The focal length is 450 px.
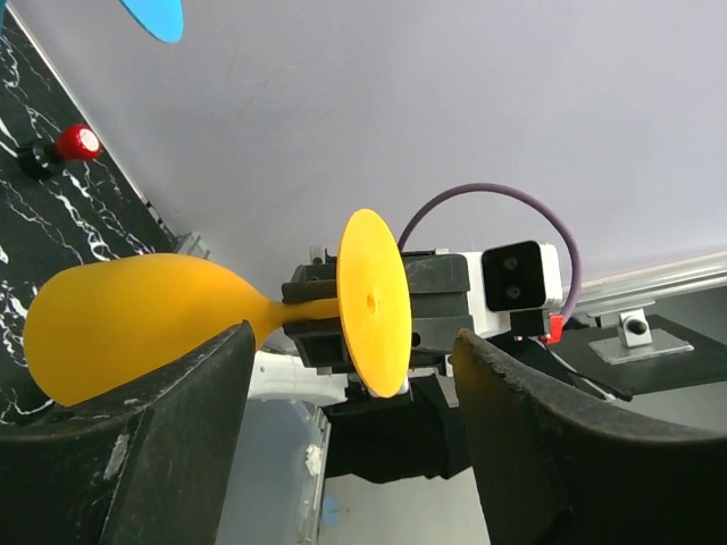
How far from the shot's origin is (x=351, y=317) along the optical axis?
15.5 centimetres

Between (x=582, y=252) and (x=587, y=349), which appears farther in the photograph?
(x=587, y=349)

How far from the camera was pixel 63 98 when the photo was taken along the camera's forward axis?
0.535 meters

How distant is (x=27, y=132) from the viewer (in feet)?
1.568

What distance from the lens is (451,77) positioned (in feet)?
1.777

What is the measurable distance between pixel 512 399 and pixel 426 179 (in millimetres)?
575

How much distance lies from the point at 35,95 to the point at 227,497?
1.876 ft

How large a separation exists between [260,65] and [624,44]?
1.411 feet

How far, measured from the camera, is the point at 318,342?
24.6 centimetres

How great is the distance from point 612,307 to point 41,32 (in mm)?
880

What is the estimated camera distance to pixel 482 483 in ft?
0.346

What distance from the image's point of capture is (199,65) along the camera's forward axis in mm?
552

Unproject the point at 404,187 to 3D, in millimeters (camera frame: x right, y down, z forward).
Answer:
(72, -126, 642)

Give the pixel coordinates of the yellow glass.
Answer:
(125, 323)

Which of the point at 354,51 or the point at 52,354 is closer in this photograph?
the point at 52,354

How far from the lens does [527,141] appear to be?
1.930 ft

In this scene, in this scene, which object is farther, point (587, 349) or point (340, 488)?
point (340, 488)

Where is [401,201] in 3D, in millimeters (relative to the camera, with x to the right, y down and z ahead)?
(69, -109, 658)
